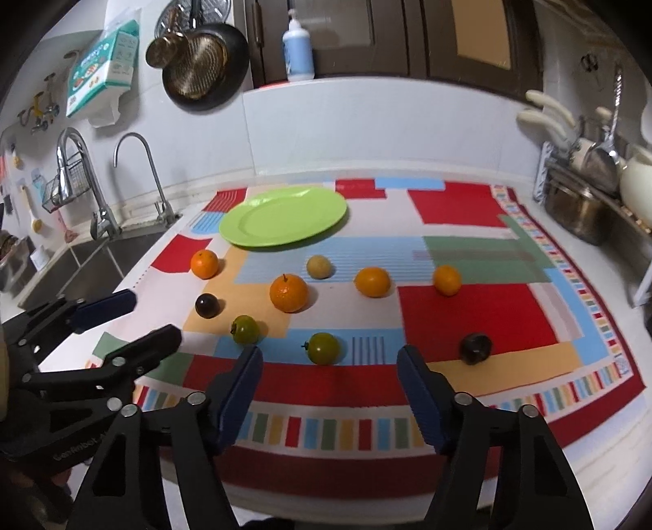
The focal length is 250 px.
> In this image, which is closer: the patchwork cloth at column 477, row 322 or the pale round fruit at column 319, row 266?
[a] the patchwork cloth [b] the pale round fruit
a
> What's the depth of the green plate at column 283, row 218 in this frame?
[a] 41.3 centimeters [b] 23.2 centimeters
a
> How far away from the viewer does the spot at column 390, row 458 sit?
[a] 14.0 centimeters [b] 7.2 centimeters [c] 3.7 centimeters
a
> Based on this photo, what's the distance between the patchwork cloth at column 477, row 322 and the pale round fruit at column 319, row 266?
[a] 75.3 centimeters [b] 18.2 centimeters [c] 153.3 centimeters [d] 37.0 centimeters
b
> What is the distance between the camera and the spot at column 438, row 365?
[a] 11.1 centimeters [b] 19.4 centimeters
b
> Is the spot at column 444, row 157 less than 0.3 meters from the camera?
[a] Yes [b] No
b
